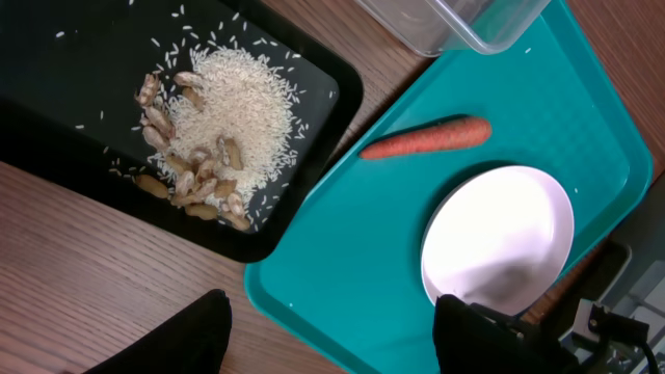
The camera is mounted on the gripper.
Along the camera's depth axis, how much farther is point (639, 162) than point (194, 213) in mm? 91 millimetres
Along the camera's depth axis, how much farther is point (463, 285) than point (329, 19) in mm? 98 millimetres
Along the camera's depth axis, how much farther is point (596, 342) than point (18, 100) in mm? 51 millimetres
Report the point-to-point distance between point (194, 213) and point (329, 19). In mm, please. 203 millimetres
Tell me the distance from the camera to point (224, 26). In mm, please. 267 millimetres
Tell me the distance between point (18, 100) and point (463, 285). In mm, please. 447 millimetres
